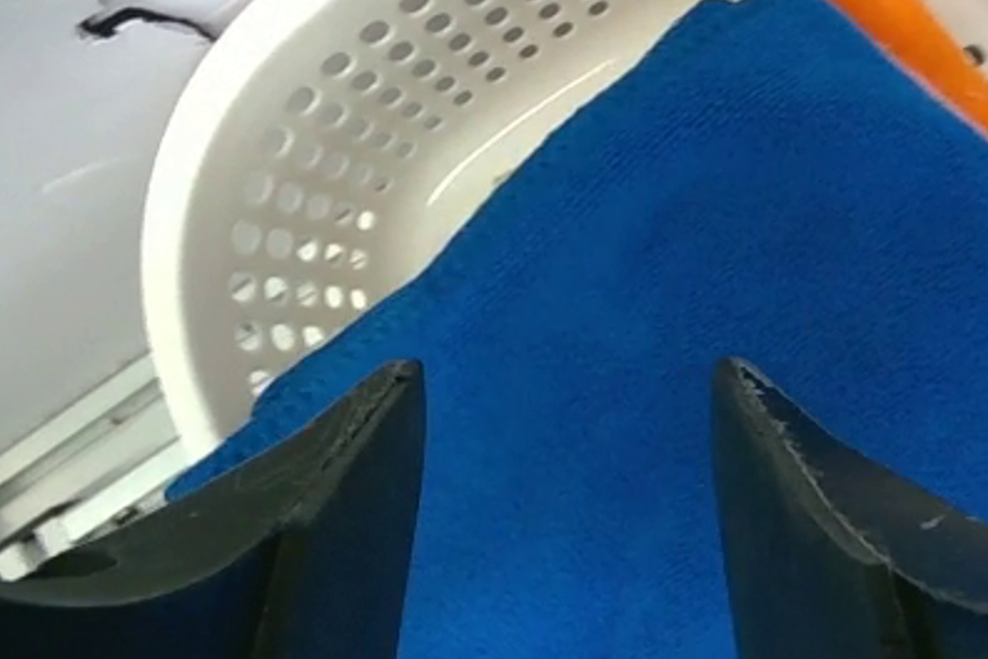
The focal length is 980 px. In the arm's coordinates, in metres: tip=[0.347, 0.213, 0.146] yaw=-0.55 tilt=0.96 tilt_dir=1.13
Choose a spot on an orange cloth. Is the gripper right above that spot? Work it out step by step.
Orange cloth: pixel (919, 33)
Going straight down, the gripper lands at: (598, 374)
Offset right in the image ~ 0.073 m
Offset up in the image ~ 0.081 m
Image right, in the arm's axes = (cos(yaw), sin(yaw)) = (cos(-0.55), sin(-0.55)) = (0.853, -0.523)
Image up, in the arm's axes = (-sin(yaw), cos(yaw)) = (0.523, 0.853)
Move = offset right * image right + offset up * image up = 0.073 * (0.853, -0.523) + 0.081 * (0.523, 0.853) = (0.105, 0.031) m
New position = tip + move = (0.347, 0.213) + (0.105, 0.031) = (0.452, 0.244) m
Length of the move = sqrt(0.105**2 + 0.031**2) = 0.109 m
Lined up (within 0.02 m)? 0.109 >= 0.02, so no
